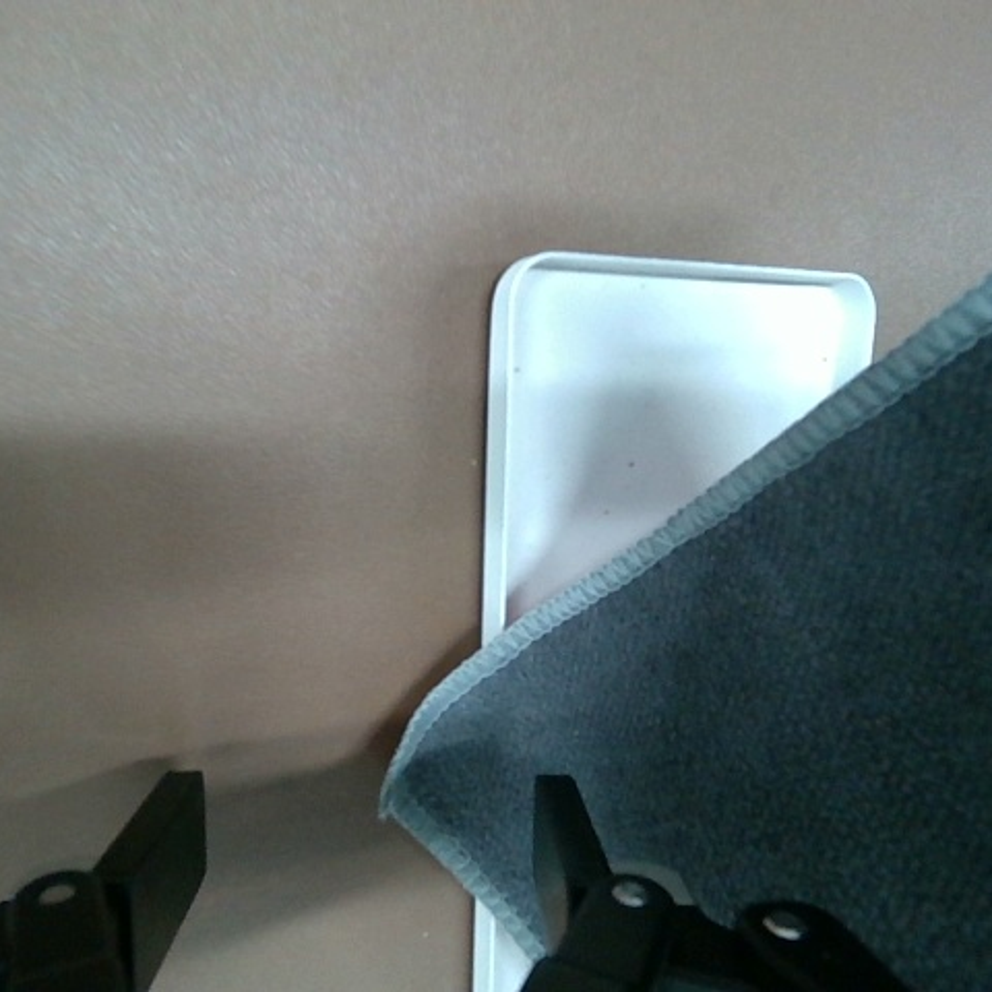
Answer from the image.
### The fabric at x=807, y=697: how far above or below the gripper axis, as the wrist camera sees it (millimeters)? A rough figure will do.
36mm up

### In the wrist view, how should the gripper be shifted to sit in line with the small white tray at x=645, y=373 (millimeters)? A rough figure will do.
62mm to the right / 90mm up

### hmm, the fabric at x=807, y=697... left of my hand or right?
Right

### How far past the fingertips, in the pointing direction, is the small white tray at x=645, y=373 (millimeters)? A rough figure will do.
27mm

